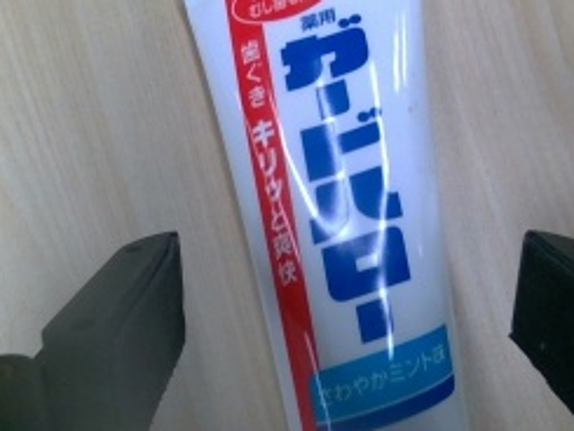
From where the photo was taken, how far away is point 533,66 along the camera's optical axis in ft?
0.449

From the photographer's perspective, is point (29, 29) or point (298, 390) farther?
point (29, 29)

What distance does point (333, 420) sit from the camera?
10.4cm

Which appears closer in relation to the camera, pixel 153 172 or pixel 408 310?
pixel 408 310

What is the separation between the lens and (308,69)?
0.114 meters

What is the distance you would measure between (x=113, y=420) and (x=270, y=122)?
0.229 ft

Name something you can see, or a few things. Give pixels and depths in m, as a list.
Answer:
- tube [340,244]: 0.105 m

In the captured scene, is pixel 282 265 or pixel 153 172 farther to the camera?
pixel 153 172

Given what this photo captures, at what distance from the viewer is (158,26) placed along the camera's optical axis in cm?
14.0

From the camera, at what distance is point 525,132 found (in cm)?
13.7

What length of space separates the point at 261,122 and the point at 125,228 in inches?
2.01

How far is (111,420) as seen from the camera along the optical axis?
0.067 m

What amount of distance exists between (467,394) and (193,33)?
0.405 ft

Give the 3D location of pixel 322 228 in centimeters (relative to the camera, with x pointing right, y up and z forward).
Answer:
(0.7, -0.3, 10.7)

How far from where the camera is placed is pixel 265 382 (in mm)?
138

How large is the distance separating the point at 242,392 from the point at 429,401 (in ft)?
0.183

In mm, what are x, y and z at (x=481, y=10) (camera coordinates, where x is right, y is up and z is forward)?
(53, 55, 137)

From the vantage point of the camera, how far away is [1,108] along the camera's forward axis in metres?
0.140
